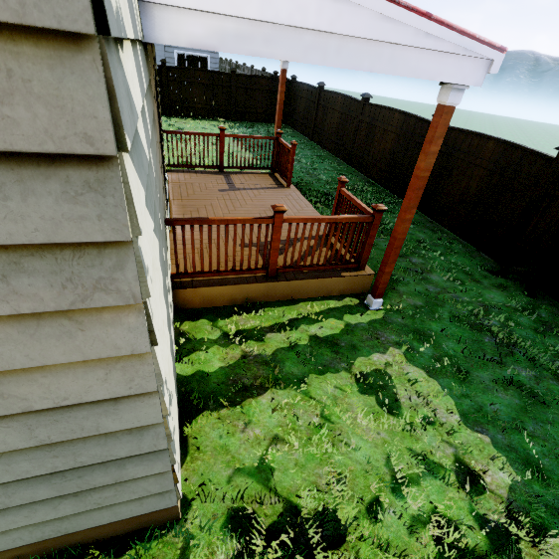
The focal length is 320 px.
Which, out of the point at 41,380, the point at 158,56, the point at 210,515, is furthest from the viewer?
the point at 158,56

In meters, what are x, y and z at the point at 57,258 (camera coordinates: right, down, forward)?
(-0.67, -0.06, 0.96)

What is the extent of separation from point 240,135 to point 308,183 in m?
2.49

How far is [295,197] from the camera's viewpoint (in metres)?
7.28

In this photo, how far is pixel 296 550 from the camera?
7.38ft

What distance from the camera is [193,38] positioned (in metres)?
2.37

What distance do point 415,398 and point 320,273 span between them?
2.08 m

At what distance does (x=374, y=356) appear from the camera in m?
3.95

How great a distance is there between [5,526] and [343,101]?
1334 cm

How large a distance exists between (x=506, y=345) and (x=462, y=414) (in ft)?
5.15

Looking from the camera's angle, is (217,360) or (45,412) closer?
(45,412)

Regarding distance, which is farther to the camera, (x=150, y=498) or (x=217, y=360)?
(x=217, y=360)

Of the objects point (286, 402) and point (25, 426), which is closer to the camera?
point (25, 426)

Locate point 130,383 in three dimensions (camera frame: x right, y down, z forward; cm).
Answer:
(-63, 44, 133)

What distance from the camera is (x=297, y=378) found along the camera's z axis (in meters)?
3.53

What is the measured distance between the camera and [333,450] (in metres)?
2.90

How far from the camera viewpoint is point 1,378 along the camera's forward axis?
3.76ft

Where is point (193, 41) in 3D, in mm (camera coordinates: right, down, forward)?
(-629, -1732, 2375)

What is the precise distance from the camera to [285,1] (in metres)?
2.39

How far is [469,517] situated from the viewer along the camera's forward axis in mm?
2567

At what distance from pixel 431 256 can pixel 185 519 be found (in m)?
5.99

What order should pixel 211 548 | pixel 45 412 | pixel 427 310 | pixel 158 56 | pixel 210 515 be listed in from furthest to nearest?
1. pixel 158 56
2. pixel 427 310
3. pixel 210 515
4. pixel 211 548
5. pixel 45 412

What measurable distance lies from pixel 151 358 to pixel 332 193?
27.4ft
